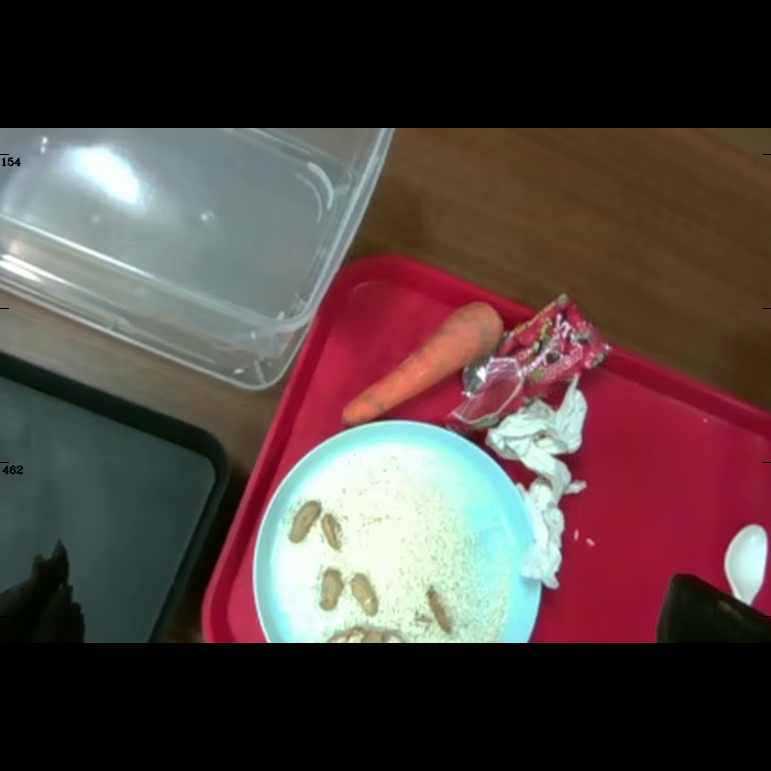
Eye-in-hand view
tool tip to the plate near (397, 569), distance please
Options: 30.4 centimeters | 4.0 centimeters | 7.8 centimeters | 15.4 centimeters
30.4 centimeters
